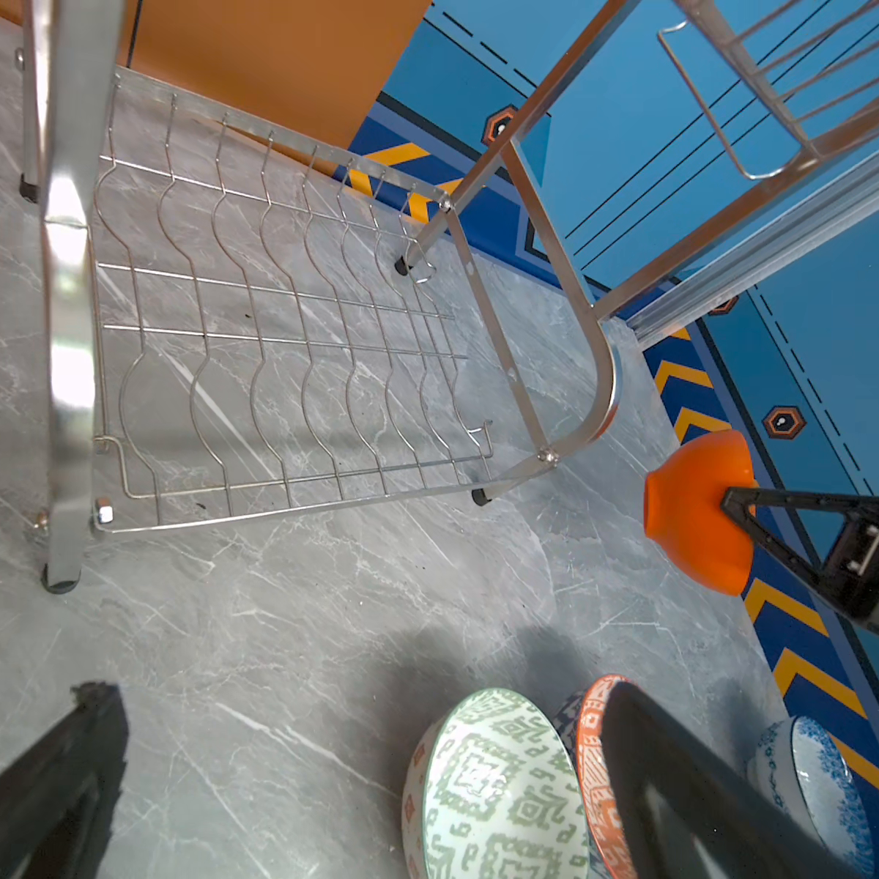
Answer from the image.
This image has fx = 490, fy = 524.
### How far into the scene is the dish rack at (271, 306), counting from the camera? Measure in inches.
About 15.1in.

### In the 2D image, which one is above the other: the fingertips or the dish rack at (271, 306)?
The dish rack at (271, 306) appears above the fingertips in the 2D image.

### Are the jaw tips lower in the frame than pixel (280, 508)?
Yes.

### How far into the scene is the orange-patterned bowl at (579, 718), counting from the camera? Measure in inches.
About 12.3in.

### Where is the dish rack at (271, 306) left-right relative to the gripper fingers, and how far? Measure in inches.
About 2.8in left, I think.

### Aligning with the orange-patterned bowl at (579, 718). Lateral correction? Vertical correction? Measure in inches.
Shift 5.4in right and 8.1in down.

